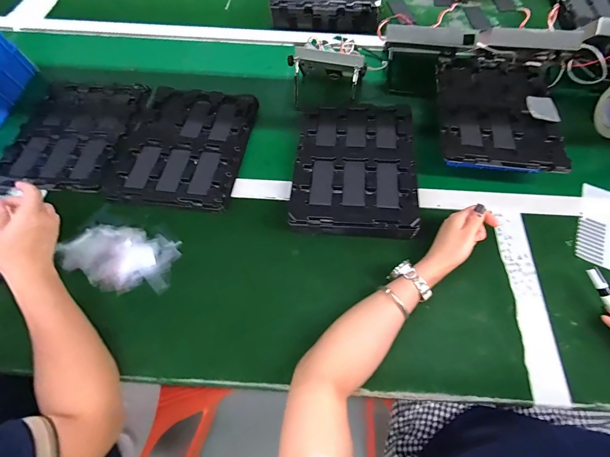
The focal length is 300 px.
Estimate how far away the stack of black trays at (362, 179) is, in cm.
56.7
